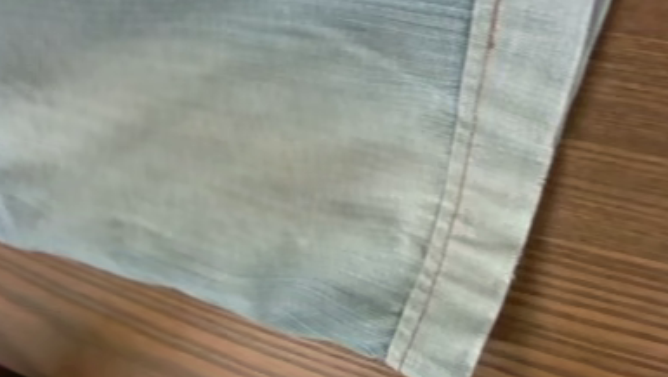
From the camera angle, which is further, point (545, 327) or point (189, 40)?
point (189, 40)

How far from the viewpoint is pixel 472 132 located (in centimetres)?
19.1

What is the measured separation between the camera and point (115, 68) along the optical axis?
0.264 m

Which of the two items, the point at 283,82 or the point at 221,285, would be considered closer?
the point at 283,82

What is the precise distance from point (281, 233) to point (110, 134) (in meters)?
0.100

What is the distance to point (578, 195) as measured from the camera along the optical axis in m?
0.181

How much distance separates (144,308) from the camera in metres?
0.327

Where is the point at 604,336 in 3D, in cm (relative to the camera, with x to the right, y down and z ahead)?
(9.9, 5.4, 19.3)

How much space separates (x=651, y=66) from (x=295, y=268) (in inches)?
6.45

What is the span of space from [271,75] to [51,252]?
0.208 metres

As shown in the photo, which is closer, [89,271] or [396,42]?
[396,42]

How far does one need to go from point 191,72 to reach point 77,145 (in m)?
0.093

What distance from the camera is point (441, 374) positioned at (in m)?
0.205

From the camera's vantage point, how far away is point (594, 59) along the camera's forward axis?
16.4 centimetres

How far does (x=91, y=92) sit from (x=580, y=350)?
0.797 ft

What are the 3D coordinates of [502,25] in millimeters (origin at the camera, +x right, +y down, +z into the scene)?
(53, -51, 174)

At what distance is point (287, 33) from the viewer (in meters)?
0.214

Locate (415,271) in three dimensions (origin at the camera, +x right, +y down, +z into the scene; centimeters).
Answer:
(3.3, 3.3, 22.1)

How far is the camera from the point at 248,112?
0.236m

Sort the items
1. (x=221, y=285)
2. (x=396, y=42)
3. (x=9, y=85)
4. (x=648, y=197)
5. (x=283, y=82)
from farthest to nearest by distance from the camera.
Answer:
1. (x=9, y=85)
2. (x=221, y=285)
3. (x=283, y=82)
4. (x=396, y=42)
5. (x=648, y=197)

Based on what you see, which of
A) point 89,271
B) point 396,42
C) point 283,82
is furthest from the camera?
point 89,271

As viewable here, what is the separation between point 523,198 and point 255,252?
12.9cm

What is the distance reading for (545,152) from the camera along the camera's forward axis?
0.181 meters
